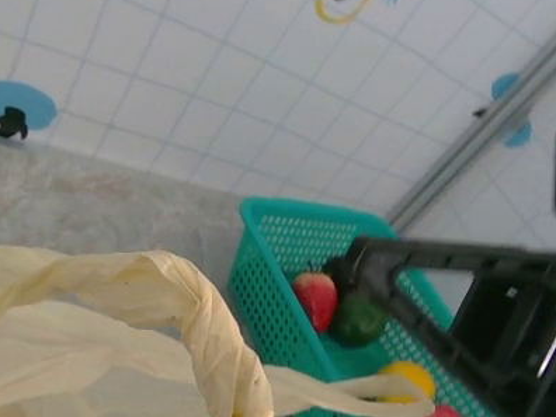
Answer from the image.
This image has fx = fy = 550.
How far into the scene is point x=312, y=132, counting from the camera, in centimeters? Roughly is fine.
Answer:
81 centimeters
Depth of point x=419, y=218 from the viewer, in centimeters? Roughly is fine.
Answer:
96 centimeters
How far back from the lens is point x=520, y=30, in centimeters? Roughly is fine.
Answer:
79 centimeters
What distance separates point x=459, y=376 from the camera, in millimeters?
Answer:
194 millimeters
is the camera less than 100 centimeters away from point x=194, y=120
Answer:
Yes
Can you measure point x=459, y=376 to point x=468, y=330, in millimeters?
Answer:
50 millimeters
